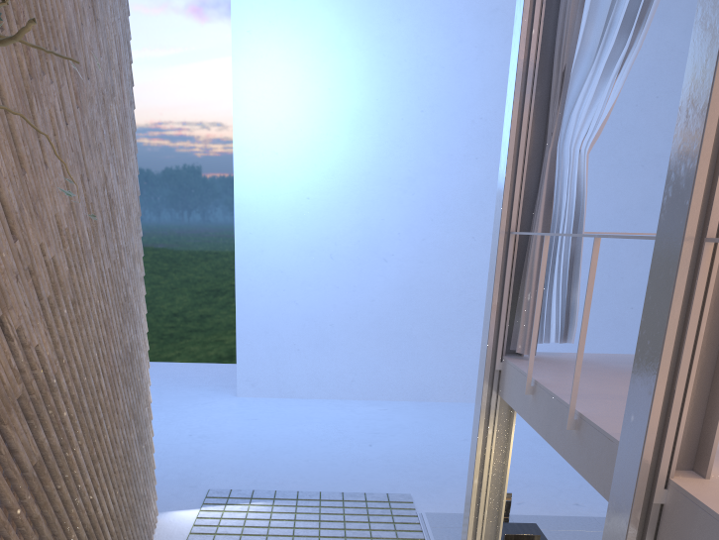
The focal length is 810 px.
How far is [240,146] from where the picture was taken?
32.1 feet

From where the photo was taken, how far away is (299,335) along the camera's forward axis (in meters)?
9.87

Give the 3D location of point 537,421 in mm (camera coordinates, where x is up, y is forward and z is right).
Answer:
(-517, 2968, 639)

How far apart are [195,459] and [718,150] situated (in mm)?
5895

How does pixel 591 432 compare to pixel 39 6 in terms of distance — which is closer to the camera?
pixel 591 432

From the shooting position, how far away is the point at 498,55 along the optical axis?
32.3 ft

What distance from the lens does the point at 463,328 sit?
32.6ft

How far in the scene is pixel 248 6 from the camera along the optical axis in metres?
9.72

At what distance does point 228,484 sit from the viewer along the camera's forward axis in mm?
6312

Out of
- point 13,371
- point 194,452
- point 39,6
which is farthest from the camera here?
point 194,452

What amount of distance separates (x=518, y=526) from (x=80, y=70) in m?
3.09

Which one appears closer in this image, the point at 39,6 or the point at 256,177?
the point at 39,6

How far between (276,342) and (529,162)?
6.49m

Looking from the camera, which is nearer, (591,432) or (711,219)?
(711,219)

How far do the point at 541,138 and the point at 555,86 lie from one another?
202 mm

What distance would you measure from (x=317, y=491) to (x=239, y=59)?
17.0 feet

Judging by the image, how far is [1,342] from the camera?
6.27 ft

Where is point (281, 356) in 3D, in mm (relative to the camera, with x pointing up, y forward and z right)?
(-954, 9874, -902)

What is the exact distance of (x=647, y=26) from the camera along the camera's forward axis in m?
3.67

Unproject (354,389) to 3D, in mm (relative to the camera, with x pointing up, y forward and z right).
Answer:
(-1351, 9924, -51)

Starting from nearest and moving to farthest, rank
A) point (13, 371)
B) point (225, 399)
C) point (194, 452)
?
point (13, 371) < point (194, 452) < point (225, 399)

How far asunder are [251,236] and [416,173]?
190 centimetres

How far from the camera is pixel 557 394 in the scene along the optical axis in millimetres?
2778
